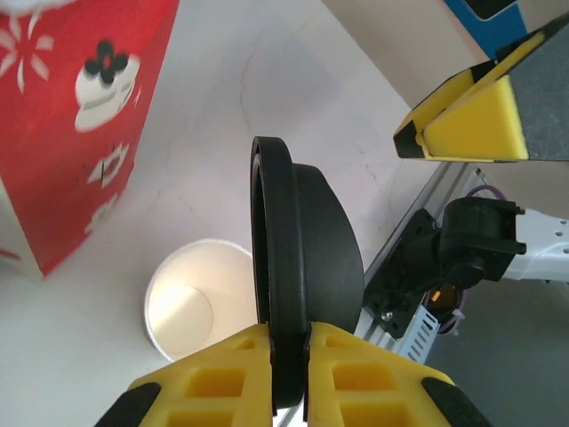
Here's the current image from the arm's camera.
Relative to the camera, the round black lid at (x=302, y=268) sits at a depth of 8.2 cm.
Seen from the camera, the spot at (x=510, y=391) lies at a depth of 49.6 cm.
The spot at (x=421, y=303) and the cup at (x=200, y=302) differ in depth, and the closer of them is the cup at (x=200, y=302).
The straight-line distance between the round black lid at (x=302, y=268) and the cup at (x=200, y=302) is 27.1 cm.
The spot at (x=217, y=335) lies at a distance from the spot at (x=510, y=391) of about 44.5 cm.
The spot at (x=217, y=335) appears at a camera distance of 32.6 cm.
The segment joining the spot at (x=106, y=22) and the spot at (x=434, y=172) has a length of 55.8 cm.
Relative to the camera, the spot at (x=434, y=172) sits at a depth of 58.6 cm.
